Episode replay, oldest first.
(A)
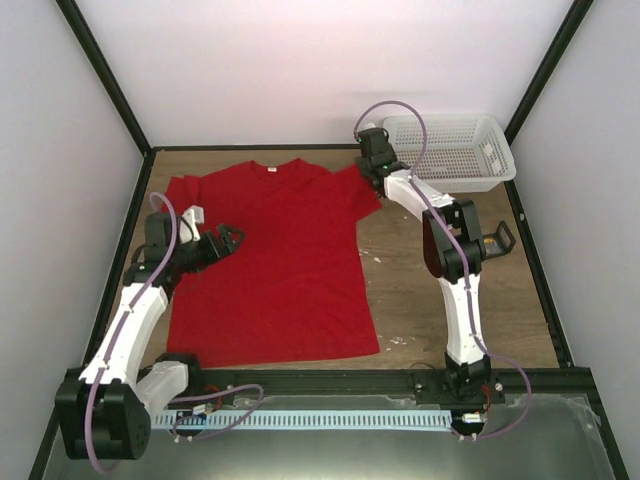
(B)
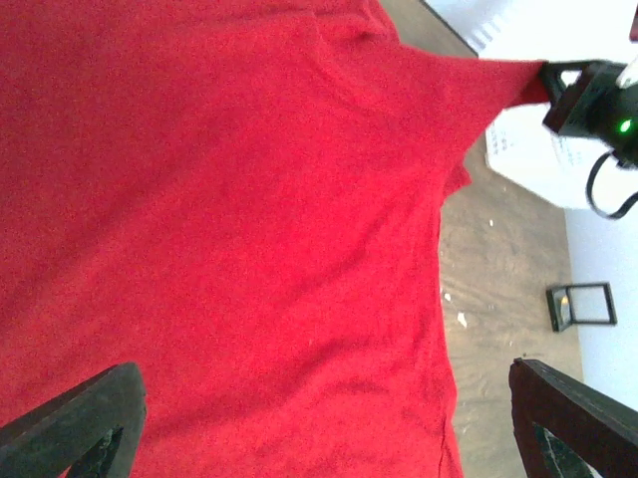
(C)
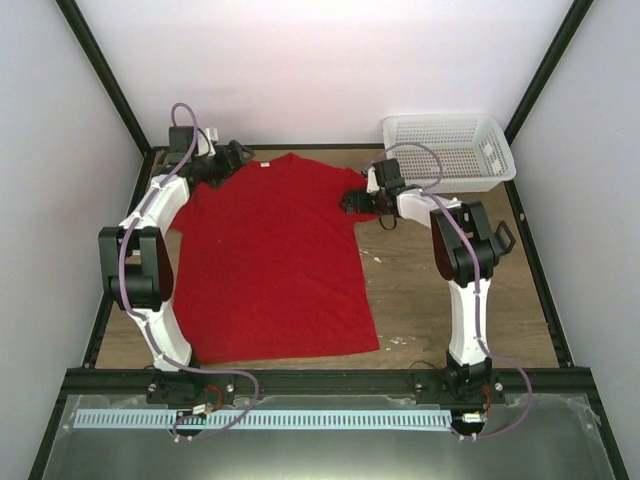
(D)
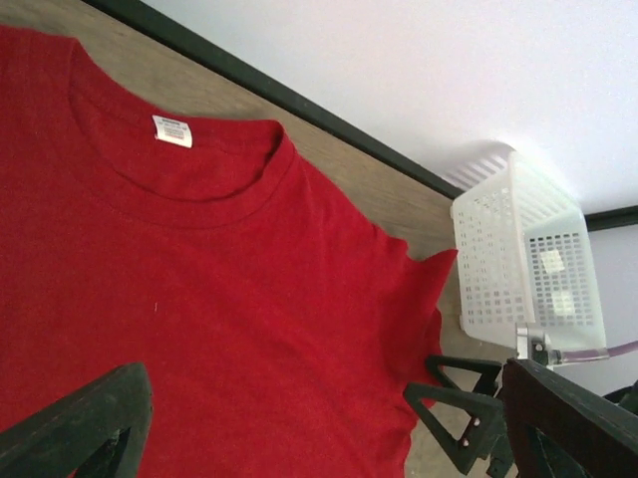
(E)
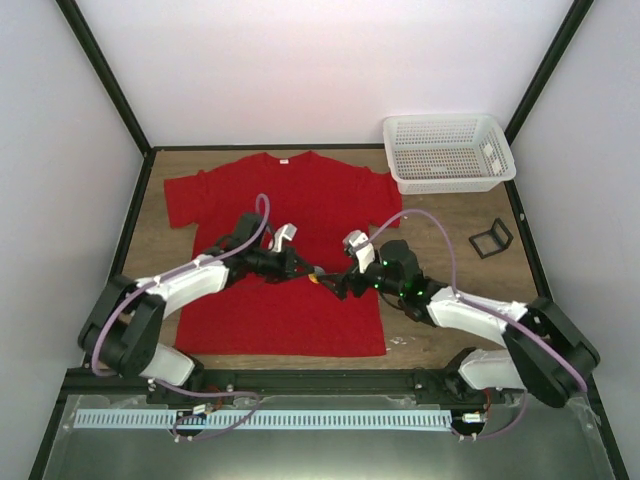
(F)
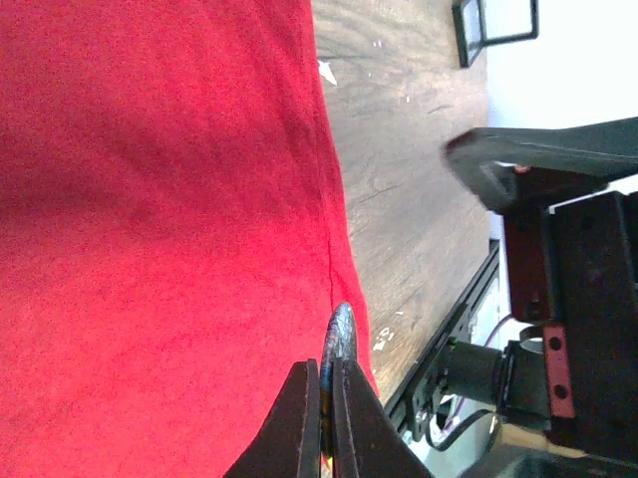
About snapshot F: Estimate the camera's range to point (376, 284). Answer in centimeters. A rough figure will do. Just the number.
33

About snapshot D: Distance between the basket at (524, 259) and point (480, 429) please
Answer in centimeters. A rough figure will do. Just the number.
21

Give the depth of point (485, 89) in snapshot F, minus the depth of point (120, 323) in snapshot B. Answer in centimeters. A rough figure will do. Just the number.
35

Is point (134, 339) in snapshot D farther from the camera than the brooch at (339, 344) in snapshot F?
Yes

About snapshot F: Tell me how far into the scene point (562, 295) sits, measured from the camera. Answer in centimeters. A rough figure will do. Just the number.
17

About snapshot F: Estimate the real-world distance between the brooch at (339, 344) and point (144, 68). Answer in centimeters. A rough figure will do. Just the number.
13

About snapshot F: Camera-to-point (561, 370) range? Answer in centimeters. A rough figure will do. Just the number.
17

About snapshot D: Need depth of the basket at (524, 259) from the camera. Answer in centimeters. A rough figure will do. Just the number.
45

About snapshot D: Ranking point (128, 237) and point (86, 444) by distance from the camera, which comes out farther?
point (128, 237)

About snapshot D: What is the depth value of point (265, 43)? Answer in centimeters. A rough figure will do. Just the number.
34

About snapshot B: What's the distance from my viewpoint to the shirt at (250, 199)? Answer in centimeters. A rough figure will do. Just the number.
28

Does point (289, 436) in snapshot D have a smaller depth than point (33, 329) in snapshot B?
No

